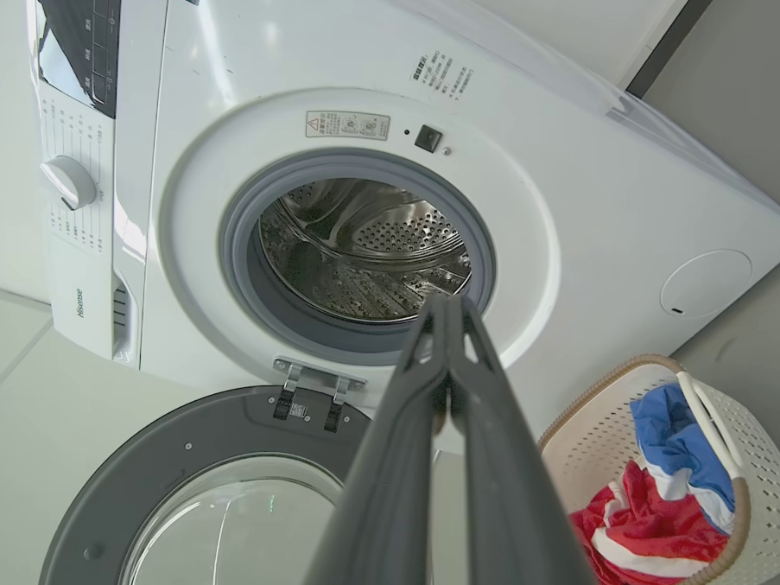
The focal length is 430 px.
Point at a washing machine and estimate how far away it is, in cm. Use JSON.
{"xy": [331, 155], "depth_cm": 43.6}
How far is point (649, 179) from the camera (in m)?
0.436
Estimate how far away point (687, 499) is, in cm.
47.1
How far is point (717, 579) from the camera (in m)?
0.378
